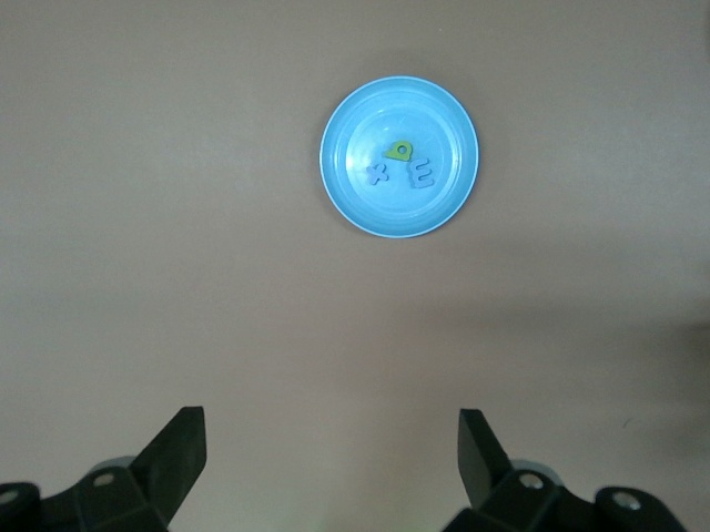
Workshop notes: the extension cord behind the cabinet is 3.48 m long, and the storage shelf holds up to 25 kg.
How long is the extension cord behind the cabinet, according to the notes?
The extension cord is 3.48 m long.
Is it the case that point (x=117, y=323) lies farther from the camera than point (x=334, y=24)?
Yes.
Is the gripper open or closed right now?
It's open
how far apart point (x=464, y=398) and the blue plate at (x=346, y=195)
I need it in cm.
33.0 centimeters.
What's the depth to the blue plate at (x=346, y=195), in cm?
56.0 centimeters.
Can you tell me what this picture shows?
A round blue plate holding a few small letter-shaped pieces sits on a plain greyish-beige surface, with two black gripper fingers reaching in from the bottom.
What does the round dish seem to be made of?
Plastic, by the look of it
